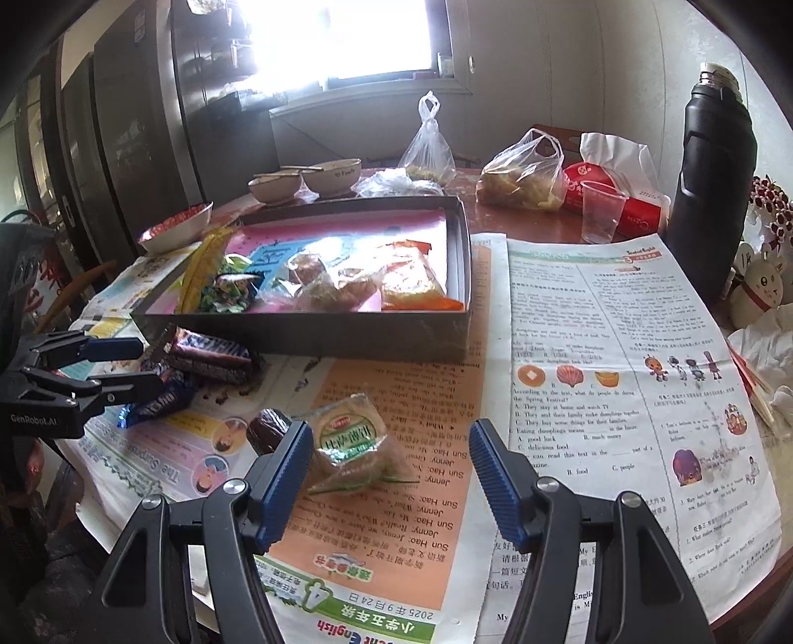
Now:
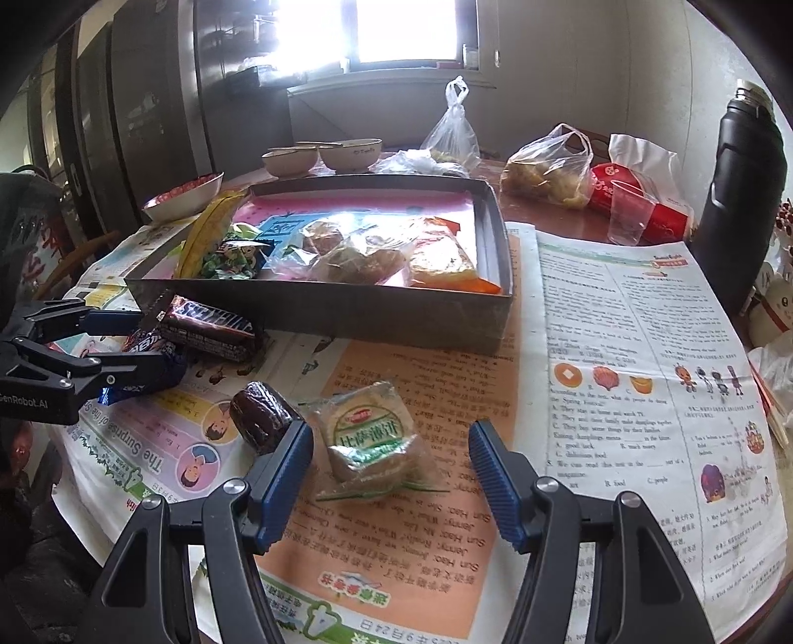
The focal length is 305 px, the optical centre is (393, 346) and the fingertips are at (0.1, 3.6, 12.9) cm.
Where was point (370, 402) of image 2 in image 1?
[349, 411]
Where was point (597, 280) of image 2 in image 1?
[567, 282]
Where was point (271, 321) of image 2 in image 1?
[265, 346]
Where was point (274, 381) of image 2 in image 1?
[272, 398]
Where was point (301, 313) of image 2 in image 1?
[291, 338]
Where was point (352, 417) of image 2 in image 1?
[334, 424]
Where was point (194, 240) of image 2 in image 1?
[191, 276]
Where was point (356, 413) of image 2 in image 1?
[337, 421]
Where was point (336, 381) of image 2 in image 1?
[324, 395]
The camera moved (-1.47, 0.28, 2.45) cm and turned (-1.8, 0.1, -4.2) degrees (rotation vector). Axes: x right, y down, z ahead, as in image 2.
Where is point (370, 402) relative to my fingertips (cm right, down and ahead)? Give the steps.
In image 1: (349, 411)
Lens distortion: small
With the camera's turn undone = (349, 411) rotated by (1.8, -0.1, 4.2) degrees = (344, 398)
Disparity in x = 344 - 370 = -26 px
Pixels from centre = 344 - 393 = -49 px
Depth = (focal length * move right - pixels from centre * move ahead) / disparity = (305 * (-1.47) - (-49) * 2.45) / (-26) = (-448.35 - (-120.05)) / (-26) = -328.3 / (-26) = 12.6 cm
Right of the camera = (x - centre x) * depth / focal length = (370 - 393) * 12.6 / 305 = -1.0 cm
Down from the camera = (y - centre y) * depth / focal length = (402 - 346) * 12.6 / 305 = 2.3 cm
From the fingertips = (right, down, depth) - fingertips = (-1.0, 2.3, 12.6) - (0.1, 3.6, 12.9) = (-1.1, -1.3, -0.3) cm
Between the fingers? maybe
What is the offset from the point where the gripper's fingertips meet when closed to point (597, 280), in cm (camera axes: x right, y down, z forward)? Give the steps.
In image 1: (567, 282)
Lens distortion: too large to triangulate
Depth ≈ 22.3 cm
Right of the camera ≈ 18.2 cm
Down from the camera ≈ -5.9 cm
From the fingertips = (right, down, depth) - fingertips = (18.2, -5.9, 22.3) - (0.1, 3.6, 12.9) = (18.1, -9.5, 9.4) cm
Between the fingers? no
